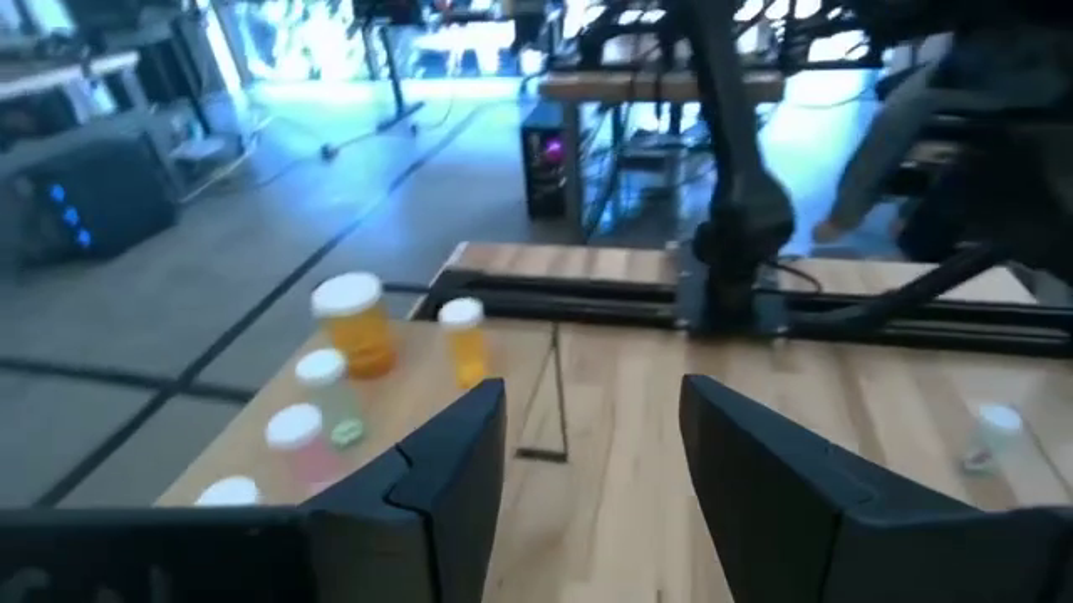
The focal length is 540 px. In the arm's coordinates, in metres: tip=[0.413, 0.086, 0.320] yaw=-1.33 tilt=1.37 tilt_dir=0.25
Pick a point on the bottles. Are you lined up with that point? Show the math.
Bottles: at (356, 324)
Where the gripper would land if lowered vertically: below the picture
Offset right in the picture ≈ -0.145 m
Offset up in the picture ≈ 0.223 m
Picture right, in the arm's axes = (cos(yaw), sin(yaw)) = (cos(-1.33), sin(-1.33)) = (0.238, -0.971)
Picture up, in the arm's axes = (-sin(yaw), cos(yaw)) = (0.971, 0.238)
Move = offset right × picture right + offset up × picture up = -0.145 × (0.238, -0.971) + 0.223 × (0.971, 0.238) = (0.182, 0.194) m
Target = tip + move = (0.413, 0.086) + (0.182, 0.194) = (0.595, 0.280) m
Length of the move = √(0.182² + 0.194²) = 0.266 m
Lined up (within 0.02 m)? 0.266 ≥ 0.02, so no
